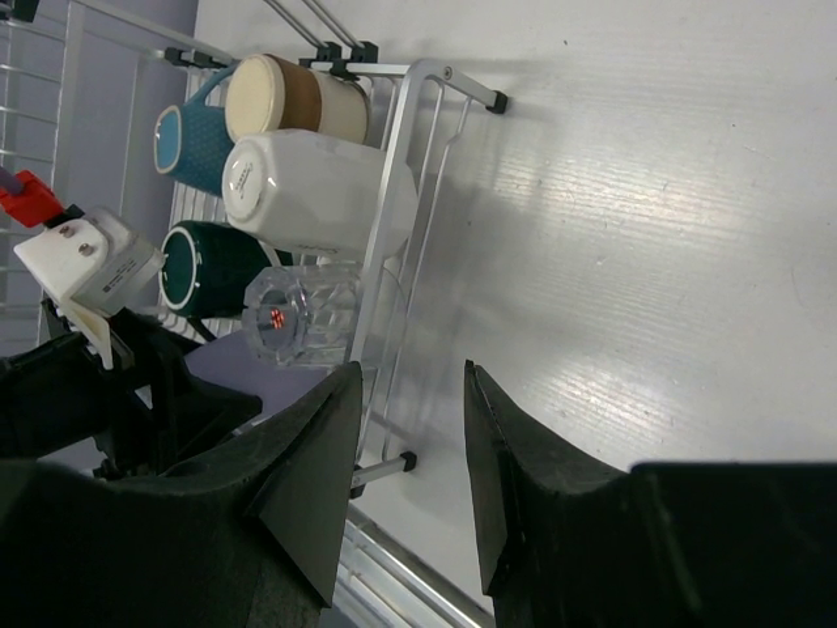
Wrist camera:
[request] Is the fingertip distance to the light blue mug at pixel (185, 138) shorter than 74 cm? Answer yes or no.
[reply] yes
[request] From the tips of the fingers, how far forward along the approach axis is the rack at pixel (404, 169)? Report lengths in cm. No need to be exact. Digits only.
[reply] 22
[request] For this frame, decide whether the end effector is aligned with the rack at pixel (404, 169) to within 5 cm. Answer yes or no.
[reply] no
